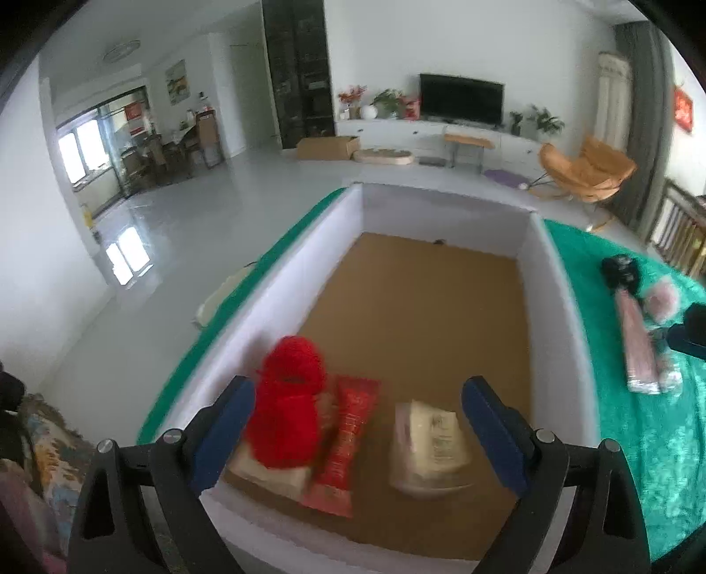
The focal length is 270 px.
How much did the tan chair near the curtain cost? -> I can't tell what the chair cost from a photo.
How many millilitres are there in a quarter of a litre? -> There are 250 millilitres in a quarter of a litre.
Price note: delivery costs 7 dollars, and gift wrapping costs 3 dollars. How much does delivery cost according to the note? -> Delivery costs 7 dollars.
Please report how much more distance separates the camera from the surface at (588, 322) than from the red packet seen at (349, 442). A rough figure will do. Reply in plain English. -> 4 inches more distance.
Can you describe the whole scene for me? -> An open box with white walls and a brown bottom sits on a green cloth, holding a fluffy red item and a few packets. Two gripper fingers with dark blue pads reach in from the bottom of the view. Behind it is a bright room with a shiny pale floor, a television on a white cabinet, plants and a tan chair.
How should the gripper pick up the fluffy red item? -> Close gently around its middle and lift slowly, since it looks soft and may squash or snag.
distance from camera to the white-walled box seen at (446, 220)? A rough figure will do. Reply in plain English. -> It's 17 inches away.
